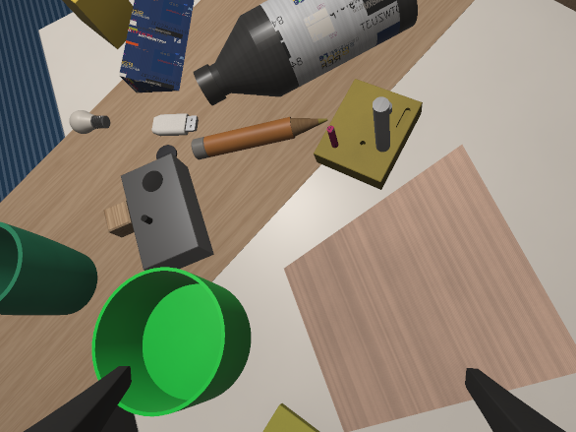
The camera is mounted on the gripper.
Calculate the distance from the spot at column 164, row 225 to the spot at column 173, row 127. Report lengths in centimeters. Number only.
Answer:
9.9
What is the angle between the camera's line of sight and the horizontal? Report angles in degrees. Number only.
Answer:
68
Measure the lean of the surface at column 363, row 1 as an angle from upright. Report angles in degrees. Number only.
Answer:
51
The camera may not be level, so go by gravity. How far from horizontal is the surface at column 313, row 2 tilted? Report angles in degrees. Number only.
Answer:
12
